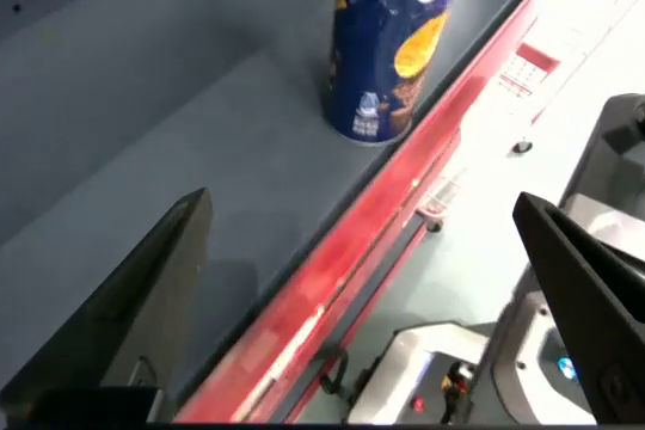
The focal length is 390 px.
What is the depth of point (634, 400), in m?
0.081
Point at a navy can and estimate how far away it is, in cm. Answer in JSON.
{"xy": [386, 36], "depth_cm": 22.0}
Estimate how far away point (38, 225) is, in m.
0.238
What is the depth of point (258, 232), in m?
0.249
